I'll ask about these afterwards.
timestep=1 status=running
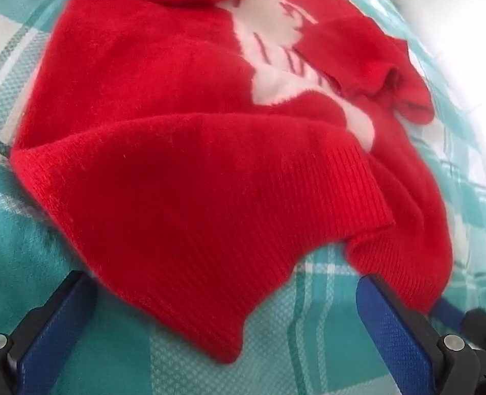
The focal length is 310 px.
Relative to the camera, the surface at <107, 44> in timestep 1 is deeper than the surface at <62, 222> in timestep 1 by five centimetres.
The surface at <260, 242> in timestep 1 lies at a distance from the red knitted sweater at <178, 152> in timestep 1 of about six centimetres.
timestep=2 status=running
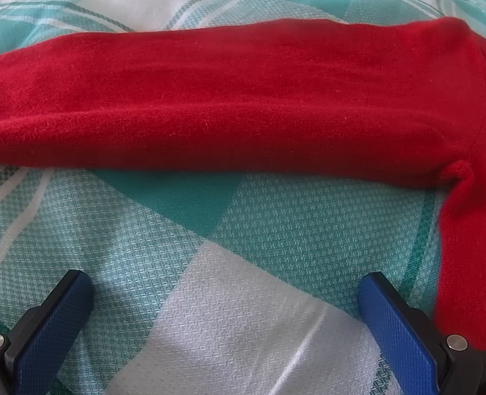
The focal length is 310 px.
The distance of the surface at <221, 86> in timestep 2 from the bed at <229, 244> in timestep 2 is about seven centimetres.
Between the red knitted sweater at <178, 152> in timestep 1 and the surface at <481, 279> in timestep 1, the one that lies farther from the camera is the surface at <481, 279> in timestep 1.
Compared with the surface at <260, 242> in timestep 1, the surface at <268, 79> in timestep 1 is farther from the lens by four centimetres.
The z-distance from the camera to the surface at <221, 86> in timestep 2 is thirteen centimetres.
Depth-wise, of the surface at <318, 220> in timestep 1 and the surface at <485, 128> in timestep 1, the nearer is the surface at <318, 220> in timestep 1.
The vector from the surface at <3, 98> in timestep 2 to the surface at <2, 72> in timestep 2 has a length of three centimetres.
